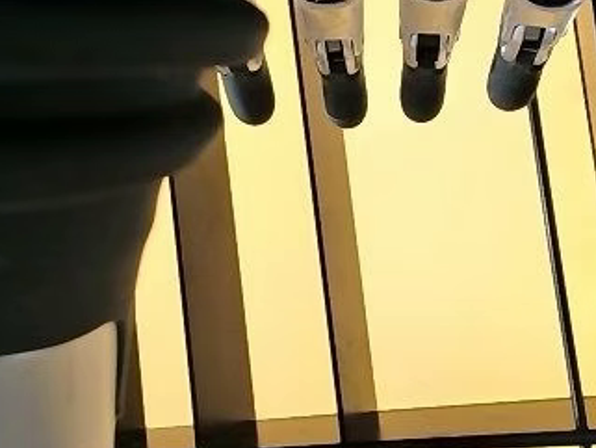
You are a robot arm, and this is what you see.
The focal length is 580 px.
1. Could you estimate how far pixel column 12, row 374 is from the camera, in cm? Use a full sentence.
From where the picture was taken, pixel column 12, row 374 is about 6.3 centimeters away.
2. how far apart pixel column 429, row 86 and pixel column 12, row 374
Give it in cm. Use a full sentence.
The segment joining pixel column 429, row 86 and pixel column 12, row 374 has a length of 15.0 centimeters.
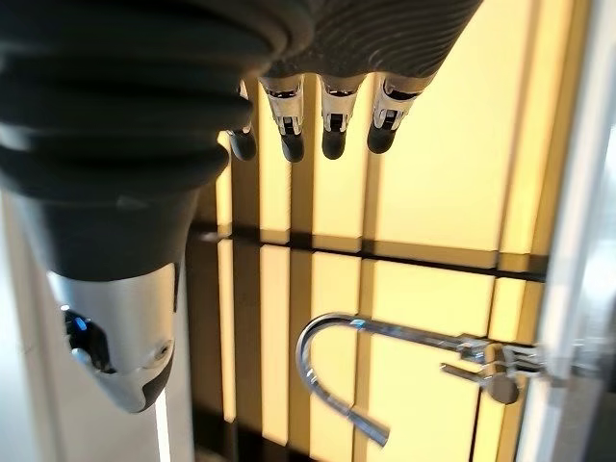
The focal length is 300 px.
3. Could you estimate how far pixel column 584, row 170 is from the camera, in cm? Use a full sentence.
From where the picture was taken, pixel column 584, row 170 is about 38.2 centimeters away.
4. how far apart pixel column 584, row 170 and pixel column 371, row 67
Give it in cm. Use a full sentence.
The segment joining pixel column 584, row 170 and pixel column 371, row 67 has a length of 45.7 centimeters.
